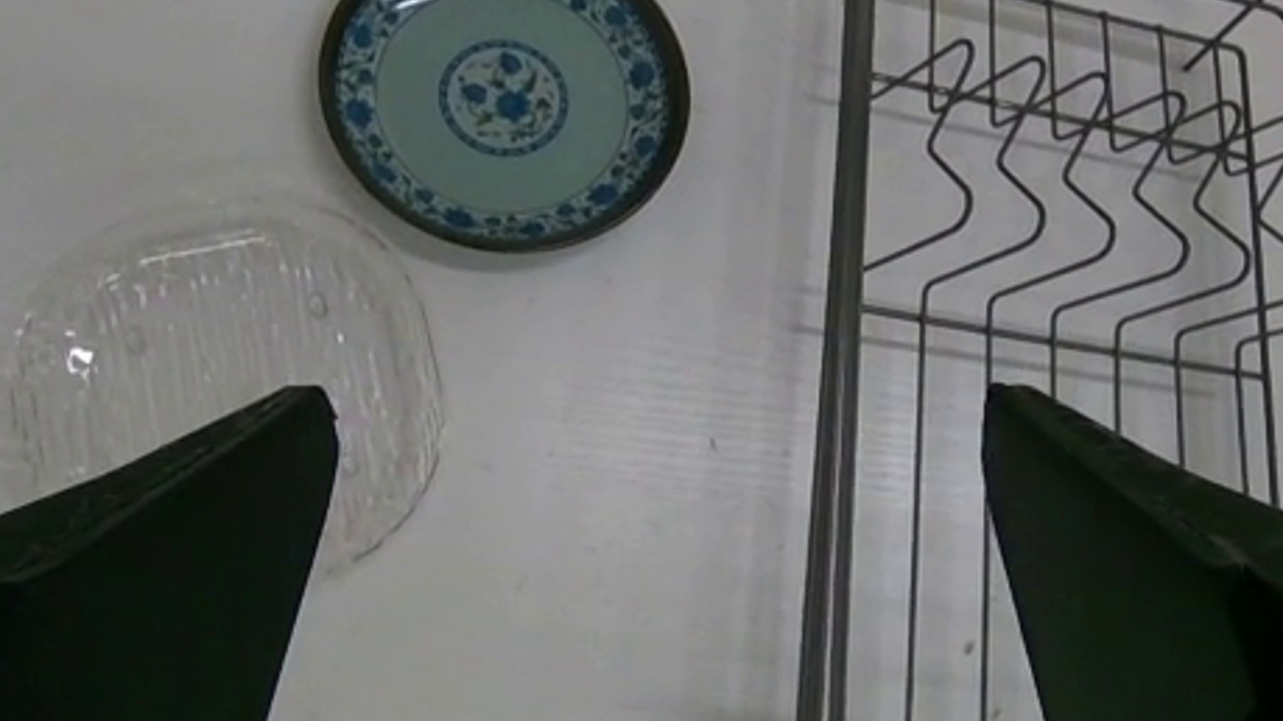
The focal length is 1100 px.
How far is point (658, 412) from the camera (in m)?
0.43
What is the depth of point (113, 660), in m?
0.10
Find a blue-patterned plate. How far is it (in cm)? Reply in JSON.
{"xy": [501, 71], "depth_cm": 46.2}
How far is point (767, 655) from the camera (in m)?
0.42
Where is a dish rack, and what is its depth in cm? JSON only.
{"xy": [1097, 205], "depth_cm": 51.3}
